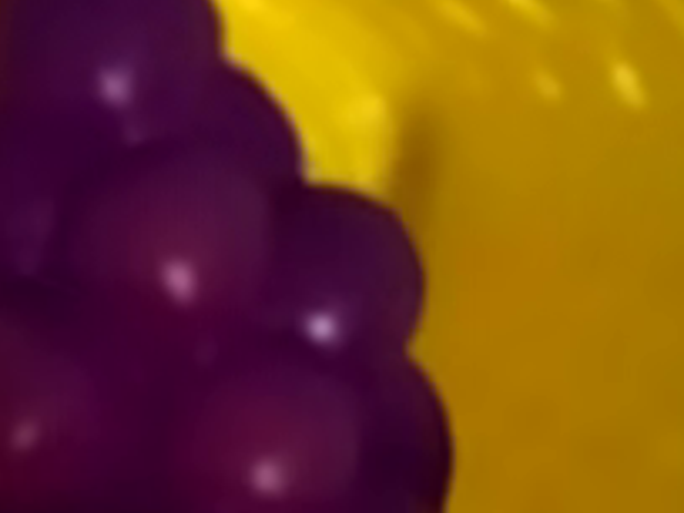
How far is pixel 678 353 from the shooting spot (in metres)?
0.203

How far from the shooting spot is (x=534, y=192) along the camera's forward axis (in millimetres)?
248

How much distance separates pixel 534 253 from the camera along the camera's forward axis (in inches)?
9.72

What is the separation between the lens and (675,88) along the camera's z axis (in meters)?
0.201

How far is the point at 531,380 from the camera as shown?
0.241m

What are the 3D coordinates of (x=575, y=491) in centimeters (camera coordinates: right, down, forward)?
(4.1, 4.0, 22.1)

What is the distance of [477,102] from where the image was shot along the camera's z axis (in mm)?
260

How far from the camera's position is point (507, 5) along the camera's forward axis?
227 mm

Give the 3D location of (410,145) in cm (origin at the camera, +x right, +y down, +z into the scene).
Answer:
(1.5, -2.4, 27.6)

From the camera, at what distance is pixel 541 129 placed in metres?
0.243

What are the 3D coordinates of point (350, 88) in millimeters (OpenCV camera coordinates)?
(2, -36, 275)

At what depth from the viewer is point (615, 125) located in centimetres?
22.2

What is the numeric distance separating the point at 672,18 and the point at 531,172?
2.49 inches
